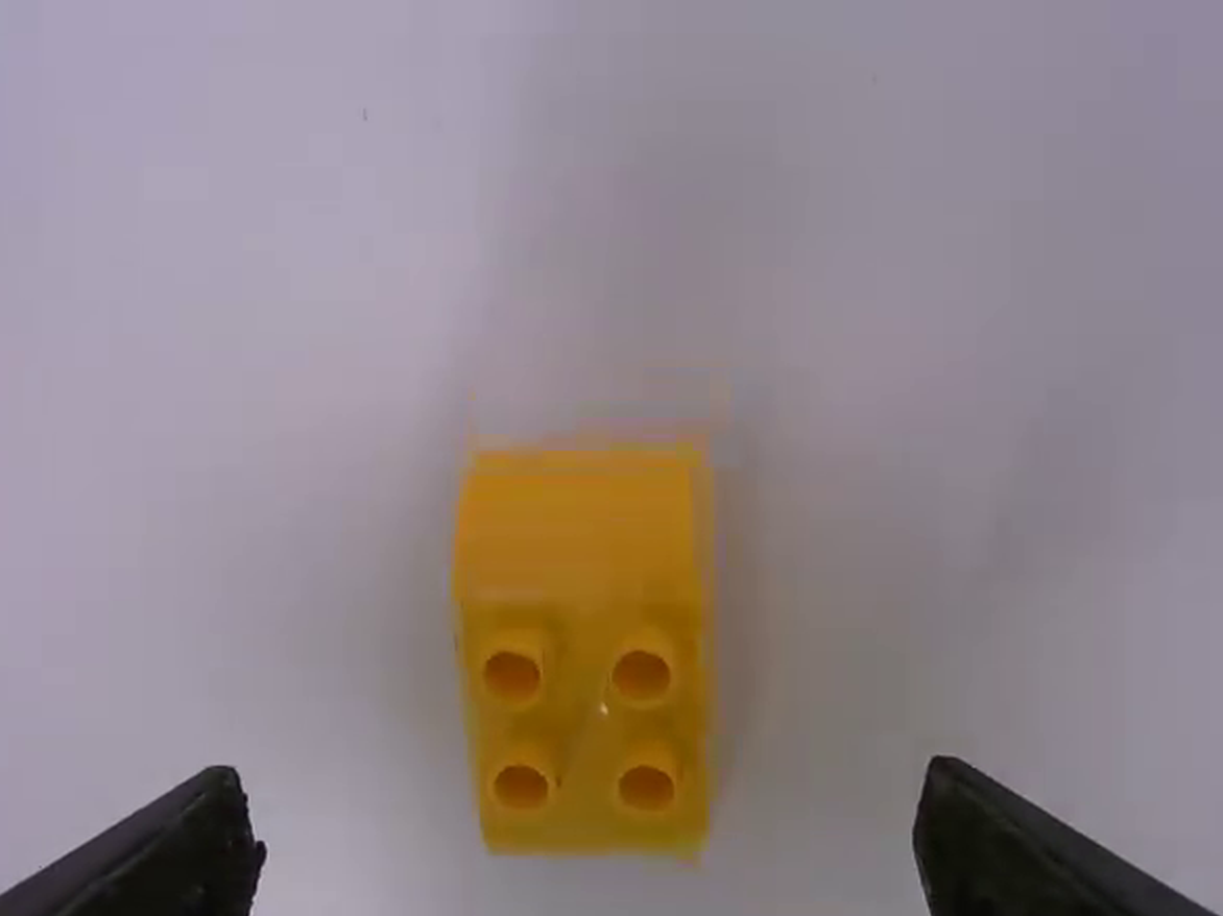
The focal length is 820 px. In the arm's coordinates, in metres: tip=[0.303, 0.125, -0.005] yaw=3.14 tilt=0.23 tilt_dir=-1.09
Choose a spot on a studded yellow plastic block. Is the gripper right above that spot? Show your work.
Studded yellow plastic block: at (587, 564)
Spot straight below the gripper: (592, 770)
Offset right in the image ≈ 0.000 m
Offset up in the image ≈ 0.027 m
Image right, in the arm's axes = (cos(yaw), sin(yaw)) = (cos(3.14), sin(3.14)) = (-1.000, 0.002)
Image up, in the arm's axes = (-sin(yaw), cos(yaw)) = (-0.002, -1.000)
Move = offset right · image right + offset up · image up = 0.000 · (-1.000, 0.002) + 0.027 · (-0.002, -1.000) = (0.000, -0.027) m
Goal = tip + move = (0.303, 0.125) + (0.000, -0.027) = (0.303, 0.098) m
Length of the move = √(0.000² + (-0.027)²) = 0.027 m
Lined up (within 0.02 m)? 0.027 ≥ 0.02, so no
